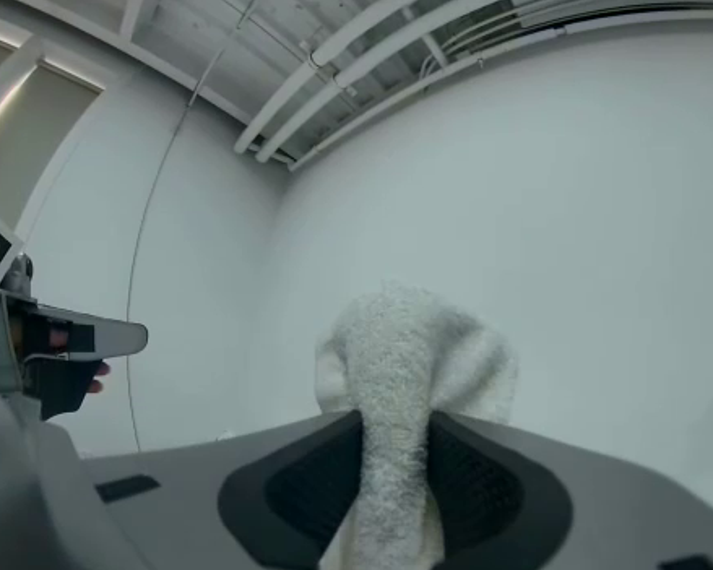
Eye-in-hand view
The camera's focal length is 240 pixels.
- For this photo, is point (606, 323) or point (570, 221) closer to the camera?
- point (606, 323)
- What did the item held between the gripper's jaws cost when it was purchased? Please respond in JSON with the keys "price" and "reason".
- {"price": null, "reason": "The price cannot be determined from the photo."}
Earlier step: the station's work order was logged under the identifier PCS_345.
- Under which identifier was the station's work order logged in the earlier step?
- PCS_345
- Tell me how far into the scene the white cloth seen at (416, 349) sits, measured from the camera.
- roughly 0.102 m
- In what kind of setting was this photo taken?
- It was taken indoors, in a room with plain pale walls and exposed pipes along the ceiling.
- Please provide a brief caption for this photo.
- Gripper holding a fluffy white cloth
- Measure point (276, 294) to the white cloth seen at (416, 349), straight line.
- roughly 1.446 m
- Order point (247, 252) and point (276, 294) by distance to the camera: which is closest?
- point (276, 294)
